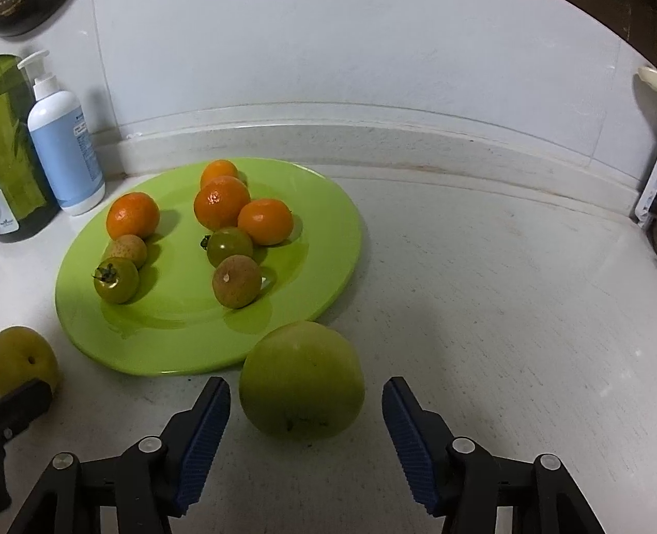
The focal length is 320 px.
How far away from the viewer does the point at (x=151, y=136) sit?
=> 293 mm
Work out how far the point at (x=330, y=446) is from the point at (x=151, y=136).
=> 344 mm
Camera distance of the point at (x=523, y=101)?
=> 267 mm
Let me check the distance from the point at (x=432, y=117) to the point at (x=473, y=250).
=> 158 mm
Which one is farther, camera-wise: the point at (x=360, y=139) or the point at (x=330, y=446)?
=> the point at (x=360, y=139)
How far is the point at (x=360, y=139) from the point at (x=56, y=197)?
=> 325 mm
